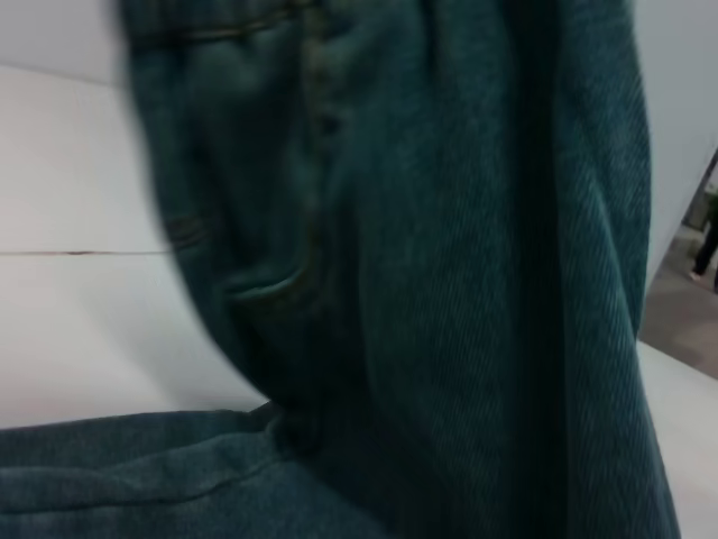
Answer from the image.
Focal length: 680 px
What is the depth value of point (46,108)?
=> 30.0 in
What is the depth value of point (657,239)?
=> 27.8 in
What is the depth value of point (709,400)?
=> 22.3 in
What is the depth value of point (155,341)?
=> 13.6 in
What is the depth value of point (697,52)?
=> 26.7 in
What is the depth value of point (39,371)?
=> 11.3 in
